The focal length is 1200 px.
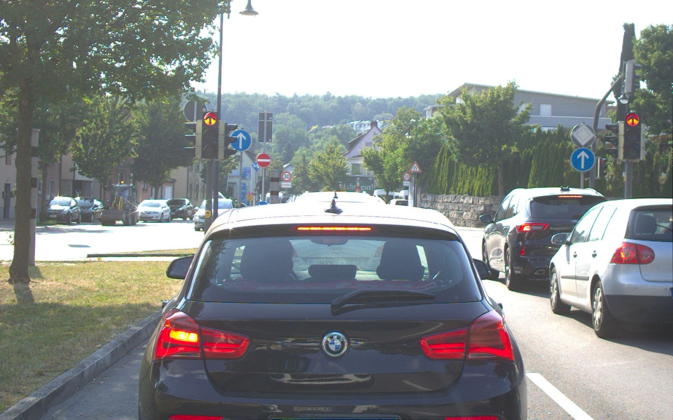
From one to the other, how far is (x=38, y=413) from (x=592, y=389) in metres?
4.30

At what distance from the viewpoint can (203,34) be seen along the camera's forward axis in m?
19.2

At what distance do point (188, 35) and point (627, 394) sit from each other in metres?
11.4

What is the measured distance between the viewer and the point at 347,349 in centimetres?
468

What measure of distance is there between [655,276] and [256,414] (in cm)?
794

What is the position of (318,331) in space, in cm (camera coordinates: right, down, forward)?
(-7, 51, 488)

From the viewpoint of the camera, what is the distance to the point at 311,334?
4926mm

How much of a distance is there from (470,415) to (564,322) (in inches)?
383

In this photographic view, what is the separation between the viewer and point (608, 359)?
11.0 metres

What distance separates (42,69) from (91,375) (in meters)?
7.44

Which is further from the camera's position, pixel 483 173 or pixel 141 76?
pixel 483 173

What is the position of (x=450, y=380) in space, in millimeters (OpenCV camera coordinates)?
(483, 722, 4985)

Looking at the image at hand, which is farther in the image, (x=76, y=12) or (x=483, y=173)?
(x=483, y=173)

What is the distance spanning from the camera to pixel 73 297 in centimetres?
1580

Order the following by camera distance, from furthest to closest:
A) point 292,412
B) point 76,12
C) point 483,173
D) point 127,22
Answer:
point 483,173, point 127,22, point 76,12, point 292,412

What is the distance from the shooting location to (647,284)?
1195 cm

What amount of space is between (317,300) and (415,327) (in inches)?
20.9

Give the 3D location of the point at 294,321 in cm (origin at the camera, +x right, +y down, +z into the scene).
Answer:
(-16, 48, 499)

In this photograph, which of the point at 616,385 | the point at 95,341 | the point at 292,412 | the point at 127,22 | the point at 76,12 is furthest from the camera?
the point at 127,22

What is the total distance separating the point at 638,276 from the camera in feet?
39.5

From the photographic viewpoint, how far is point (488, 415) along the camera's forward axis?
4853 mm

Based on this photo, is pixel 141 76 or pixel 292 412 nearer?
pixel 292 412

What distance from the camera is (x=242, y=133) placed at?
3238 cm
